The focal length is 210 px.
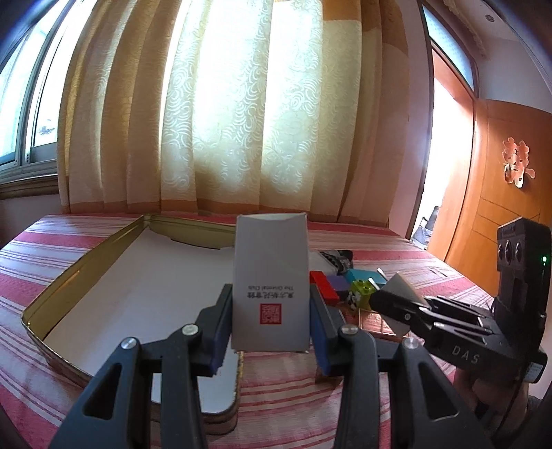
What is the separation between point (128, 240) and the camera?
27.4cm

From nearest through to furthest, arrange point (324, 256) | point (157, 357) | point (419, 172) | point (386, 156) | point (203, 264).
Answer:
point (157, 357)
point (203, 264)
point (324, 256)
point (386, 156)
point (419, 172)

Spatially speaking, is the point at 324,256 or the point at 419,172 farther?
the point at 419,172

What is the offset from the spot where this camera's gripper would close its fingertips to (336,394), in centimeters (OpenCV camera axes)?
(5.9, 10.4, 0.9)

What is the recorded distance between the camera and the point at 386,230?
27.40 inches

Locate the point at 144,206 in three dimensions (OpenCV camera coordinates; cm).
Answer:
(-31.1, -7.4, 45.2)

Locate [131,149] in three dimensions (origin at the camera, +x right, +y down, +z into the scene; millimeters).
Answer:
(-315, -199, 376)

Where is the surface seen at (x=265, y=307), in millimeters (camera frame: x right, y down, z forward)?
(-2, 35, 99)

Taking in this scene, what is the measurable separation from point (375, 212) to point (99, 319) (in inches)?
31.01

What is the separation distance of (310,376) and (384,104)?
2.349 feet

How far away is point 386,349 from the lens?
0.217ft

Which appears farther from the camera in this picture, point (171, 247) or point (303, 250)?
point (171, 247)

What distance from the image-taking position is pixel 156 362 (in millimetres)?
62

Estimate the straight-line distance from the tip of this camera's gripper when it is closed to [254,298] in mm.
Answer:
30

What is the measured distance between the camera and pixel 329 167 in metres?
0.566

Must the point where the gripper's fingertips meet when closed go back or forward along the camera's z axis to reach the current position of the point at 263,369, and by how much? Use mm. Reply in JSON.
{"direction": "forward", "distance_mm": 32}

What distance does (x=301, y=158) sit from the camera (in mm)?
513

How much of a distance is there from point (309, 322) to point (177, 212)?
0.474m

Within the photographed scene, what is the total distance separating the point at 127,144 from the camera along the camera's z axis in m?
0.371

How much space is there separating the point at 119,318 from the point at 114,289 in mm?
52

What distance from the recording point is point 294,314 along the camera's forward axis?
0.097 m

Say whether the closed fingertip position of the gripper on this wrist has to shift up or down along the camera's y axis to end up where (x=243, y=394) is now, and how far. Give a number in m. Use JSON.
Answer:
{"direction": "down", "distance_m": 0.093}

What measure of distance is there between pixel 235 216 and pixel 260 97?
0.305 meters

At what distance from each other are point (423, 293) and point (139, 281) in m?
0.475

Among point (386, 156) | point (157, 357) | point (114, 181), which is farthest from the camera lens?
point (386, 156)

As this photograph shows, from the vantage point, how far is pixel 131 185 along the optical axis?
1.370 ft
